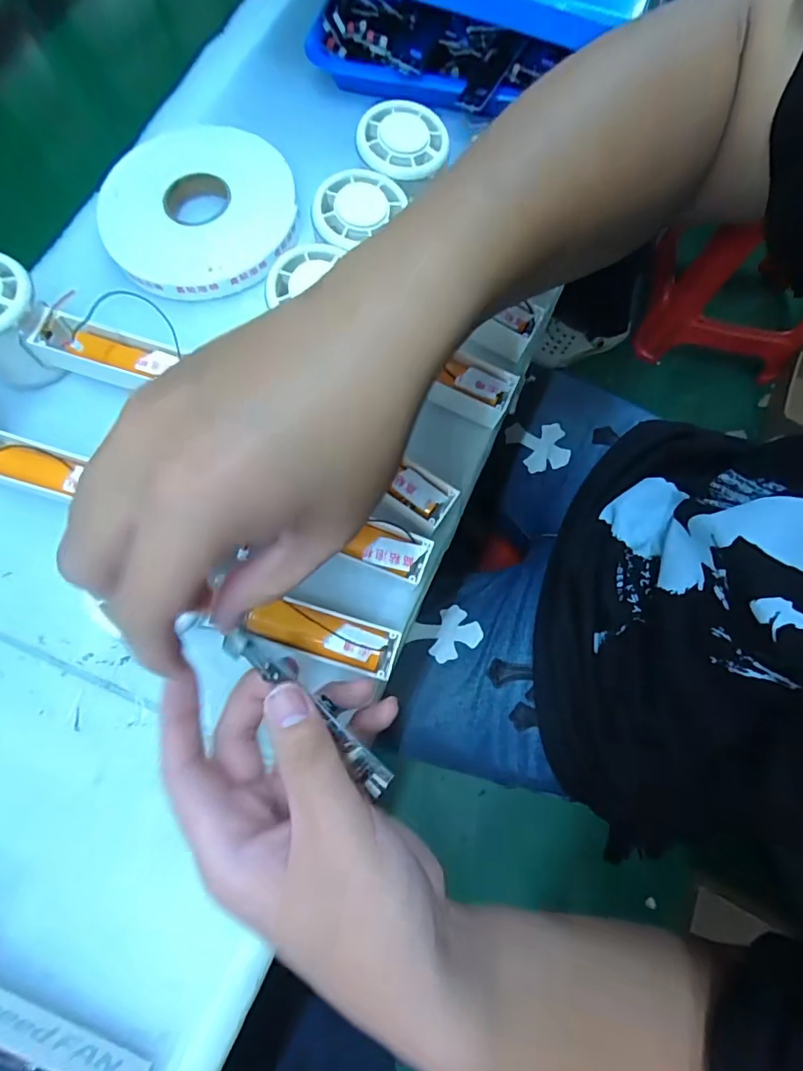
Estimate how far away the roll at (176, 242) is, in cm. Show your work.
Edge pixels: (95, 213), (297, 213)
Actual size: about 14.0 cm
Size in the image = 297 - 95 = 202 px
Focal length: about 490 px
Depth = focal length * actual size / size in the image = 490 * 14.0 / 202 = 34.0 cm
